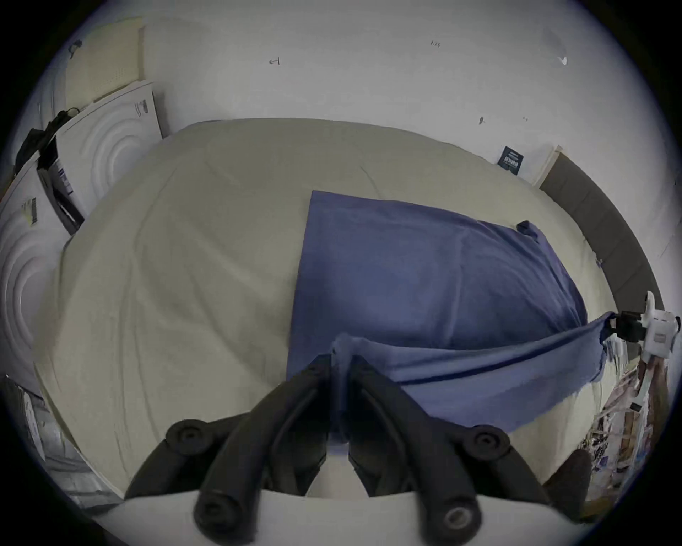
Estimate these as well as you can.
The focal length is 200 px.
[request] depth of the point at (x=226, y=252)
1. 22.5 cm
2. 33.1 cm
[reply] 1
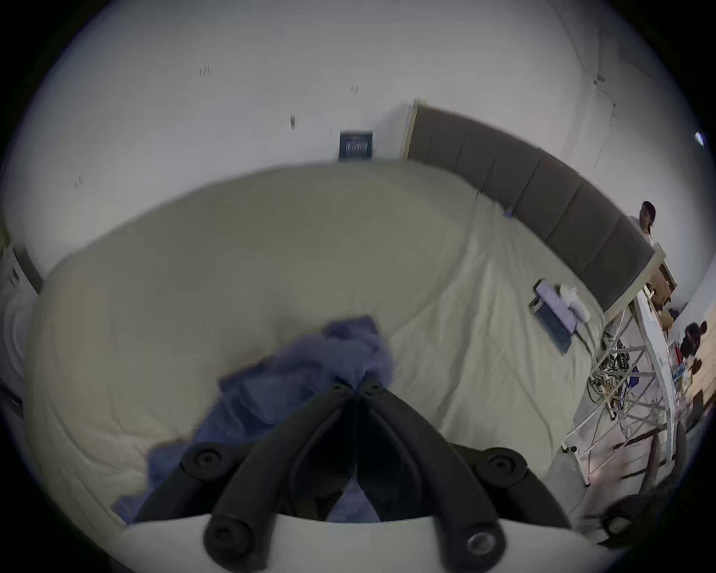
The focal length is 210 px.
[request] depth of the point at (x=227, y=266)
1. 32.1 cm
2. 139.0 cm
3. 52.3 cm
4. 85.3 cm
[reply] 1
